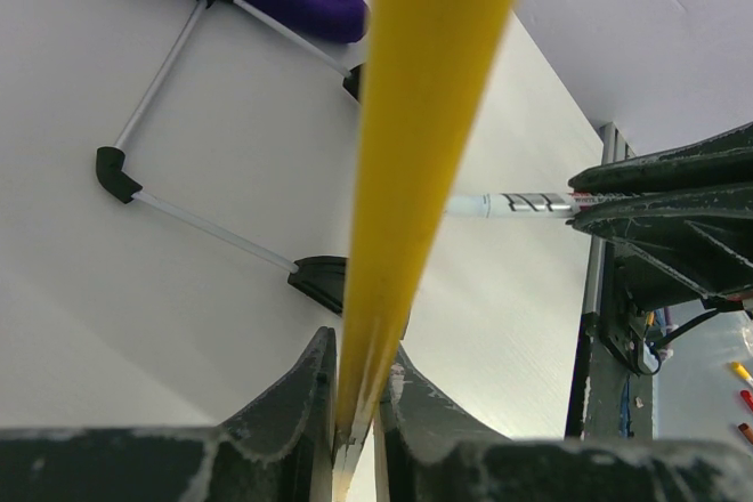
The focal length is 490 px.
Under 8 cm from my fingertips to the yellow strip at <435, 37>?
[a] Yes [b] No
[b] No

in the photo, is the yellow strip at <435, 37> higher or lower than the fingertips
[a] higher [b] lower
[a] higher

